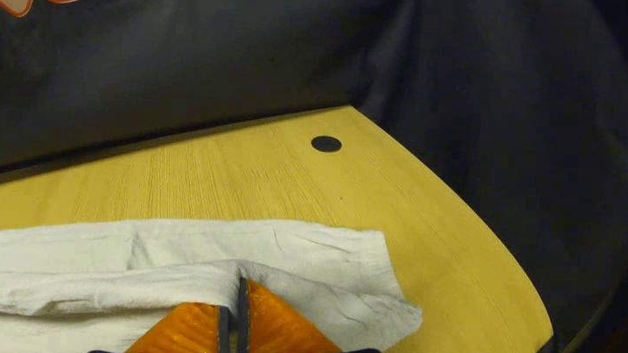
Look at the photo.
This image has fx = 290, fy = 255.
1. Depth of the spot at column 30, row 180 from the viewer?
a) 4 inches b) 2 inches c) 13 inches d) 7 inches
c
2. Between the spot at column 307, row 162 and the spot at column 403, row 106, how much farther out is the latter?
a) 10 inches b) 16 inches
a
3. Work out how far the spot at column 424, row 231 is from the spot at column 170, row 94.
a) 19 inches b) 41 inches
a
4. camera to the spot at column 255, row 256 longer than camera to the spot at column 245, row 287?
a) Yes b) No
a
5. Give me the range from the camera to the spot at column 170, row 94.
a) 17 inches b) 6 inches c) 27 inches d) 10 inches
a
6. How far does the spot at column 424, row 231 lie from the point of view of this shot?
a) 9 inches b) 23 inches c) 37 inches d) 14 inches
d
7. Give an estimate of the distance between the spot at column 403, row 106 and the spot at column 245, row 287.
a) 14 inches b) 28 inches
b
